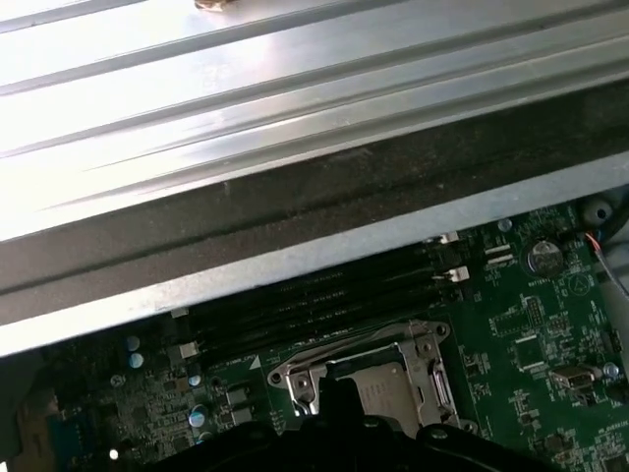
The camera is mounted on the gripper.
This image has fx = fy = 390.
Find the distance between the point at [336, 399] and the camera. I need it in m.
0.124 m
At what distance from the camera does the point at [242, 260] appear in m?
0.065 m
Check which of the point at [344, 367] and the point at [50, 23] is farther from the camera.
the point at [50, 23]
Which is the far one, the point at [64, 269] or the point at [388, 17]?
the point at [388, 17]
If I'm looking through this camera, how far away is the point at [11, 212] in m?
0.232 m
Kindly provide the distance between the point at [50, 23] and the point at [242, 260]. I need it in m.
0.267 m
